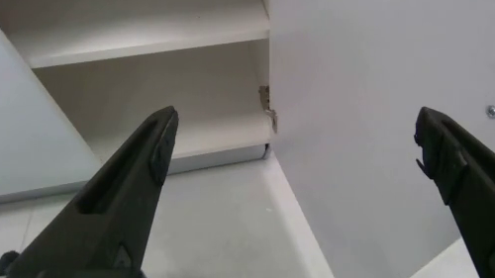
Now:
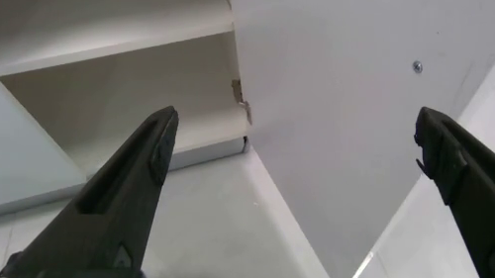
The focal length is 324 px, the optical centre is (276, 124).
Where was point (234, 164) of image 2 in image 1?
[252, 170]
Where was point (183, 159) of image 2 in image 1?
[198, 162]
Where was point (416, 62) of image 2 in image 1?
[490, 107]
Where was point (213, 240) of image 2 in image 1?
[226, 246]
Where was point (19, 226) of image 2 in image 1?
[38, 212]
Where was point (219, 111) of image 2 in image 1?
[242, 115]
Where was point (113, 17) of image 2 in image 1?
[147, 15]
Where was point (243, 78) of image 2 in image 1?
[271, 85]
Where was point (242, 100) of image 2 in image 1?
[268, 108]
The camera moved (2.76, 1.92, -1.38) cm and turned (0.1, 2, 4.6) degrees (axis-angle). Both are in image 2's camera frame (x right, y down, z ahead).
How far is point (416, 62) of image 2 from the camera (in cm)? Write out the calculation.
Match in image 1: (490, 107)
Lens distortion: small
Without the rotation = (490, 107) rotated by (-0.1, -2, -4.6) degrees = (472, 92)
Parallax in x = 472 − 416 = 56 px
Pixels from centre = 472 − 276 = 196 px
Depth = (focal length × move right − pixels from centre × move ahead) / parallax = (324 × 2.76 − 196 × (-1.38)) / 56 = (894.24 − (-270.48)) / 56 = 1164.72 / 56 = 20.8 cm
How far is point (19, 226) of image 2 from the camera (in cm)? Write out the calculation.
Match in image 1: (38, 212)
Lens distortion: small
Without the rotation = (38, 212) rotated by (-0.1, -2, -4.6) degrees = (28, 235)
Parallax in x = 28 − 19 = 9 px, too small to triangulate
Depth ≈ 74.1 cm
